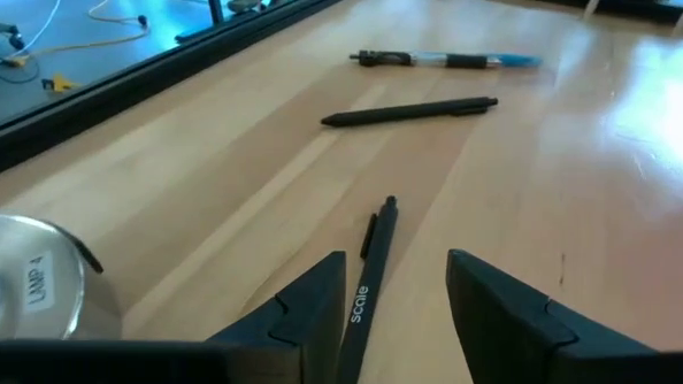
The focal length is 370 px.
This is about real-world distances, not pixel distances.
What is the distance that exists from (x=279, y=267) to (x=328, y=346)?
0.346 ft

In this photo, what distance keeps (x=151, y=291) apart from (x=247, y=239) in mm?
49

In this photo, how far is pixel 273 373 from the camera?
0.153 ft

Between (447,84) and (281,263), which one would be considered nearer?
(281,263)

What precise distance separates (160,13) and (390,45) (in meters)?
3.18

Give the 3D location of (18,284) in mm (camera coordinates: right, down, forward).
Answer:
(-112, 32, 130)

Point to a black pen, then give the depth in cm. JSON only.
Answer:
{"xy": [368, 267], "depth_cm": 17.8}

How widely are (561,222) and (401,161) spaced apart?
10.1 centimetres

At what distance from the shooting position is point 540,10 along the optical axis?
510 millimetres

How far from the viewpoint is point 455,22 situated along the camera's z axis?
0.46m

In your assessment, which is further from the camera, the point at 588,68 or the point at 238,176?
the point at 588,68

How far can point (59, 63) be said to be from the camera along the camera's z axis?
2.25 metres

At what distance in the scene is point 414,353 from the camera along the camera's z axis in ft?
0.49

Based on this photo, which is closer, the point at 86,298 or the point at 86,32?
the point at 86,298

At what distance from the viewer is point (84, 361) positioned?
36mm

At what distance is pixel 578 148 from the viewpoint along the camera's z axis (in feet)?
0.86

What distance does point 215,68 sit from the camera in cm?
34.7

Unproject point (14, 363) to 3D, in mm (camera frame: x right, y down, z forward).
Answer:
(-32, 17, 36)
